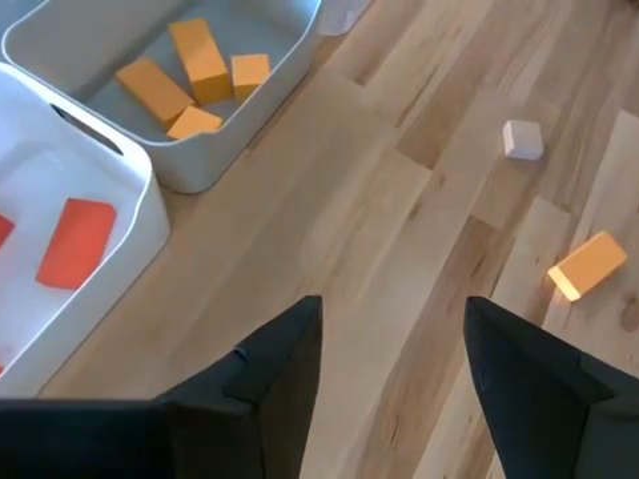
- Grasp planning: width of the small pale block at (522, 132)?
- 3.4 cm.
